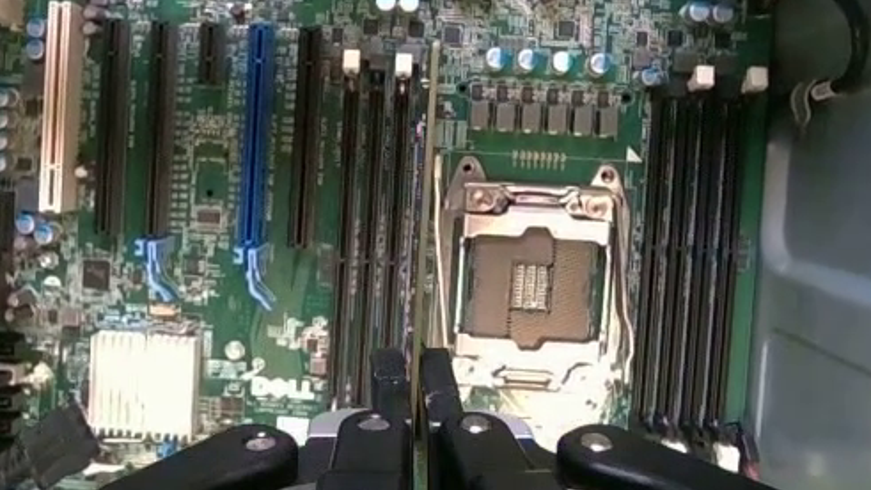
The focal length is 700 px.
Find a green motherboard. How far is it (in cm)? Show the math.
Location: (293, 93)
Edges: (16, 197), (760, 171)
Apparent size = sqrt((760 - 16)^2 + (197 - 171)^2) = 744 px
Physical size ≈ 30.8 cm
Distance from the camera = focal length * physical size / apparent size = 700 * 30.8 / 744 = 29.0 cm
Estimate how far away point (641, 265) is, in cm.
28.2
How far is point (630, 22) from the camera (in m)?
0.281
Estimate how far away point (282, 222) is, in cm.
29.1
